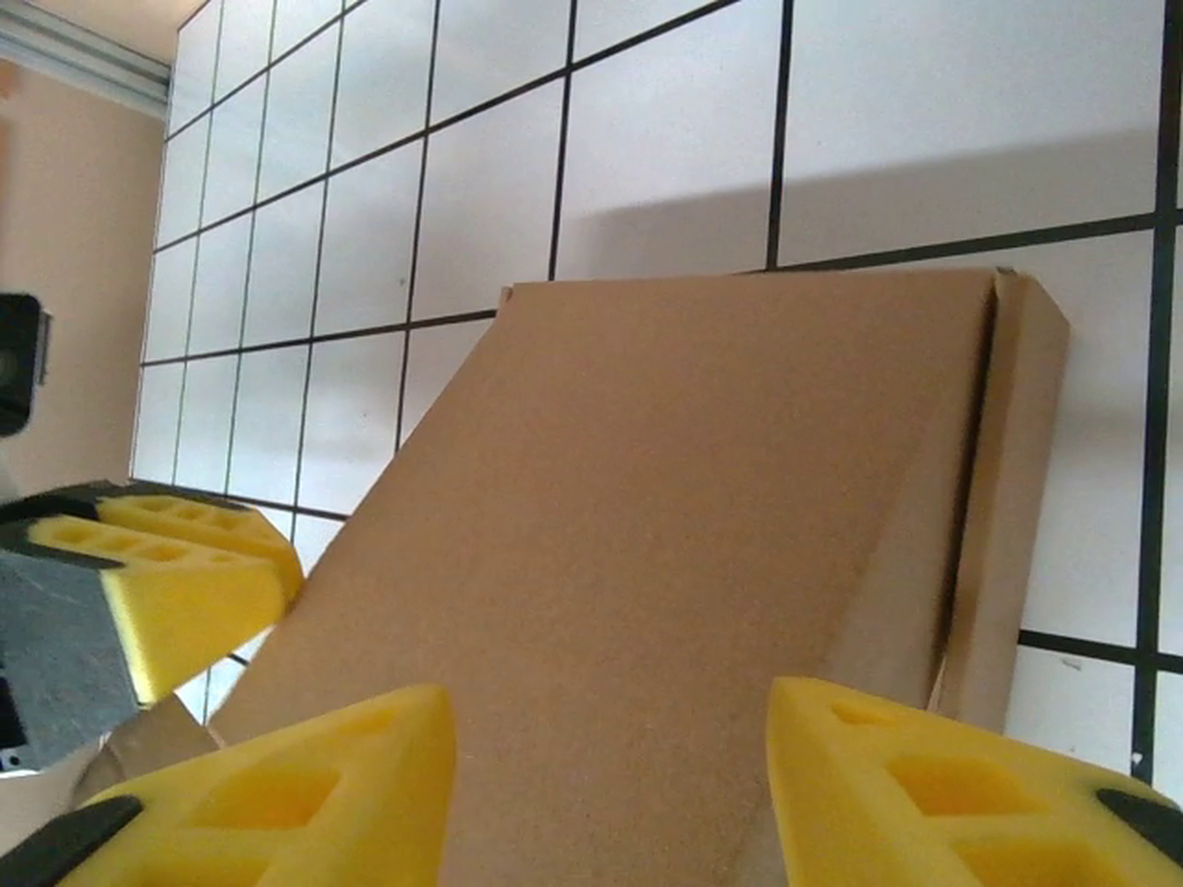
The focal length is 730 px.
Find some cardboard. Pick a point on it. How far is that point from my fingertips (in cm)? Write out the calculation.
Where the fingertips would meet: pixel (607, 720), depth ≈ 9.3 cm
Cardboard: pixel (679, 494), depth ≈ 15.1 cm
Ahead = object depth - fingertip depth = 15.1 - 9.3 = 5.8 cm
Right of the fingertips ≈ 1.6 cm
Down from the fingertips ≈ -2.6 cm
Total distance = sqrt(ahead^2 + right^2 + down^2) = sqrt(5.8^2 + 1.6^2 + (-2.6)^2) = 6.6 cm
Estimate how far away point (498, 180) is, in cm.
32.7
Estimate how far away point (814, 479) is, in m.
0.14
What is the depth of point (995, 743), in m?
0.07
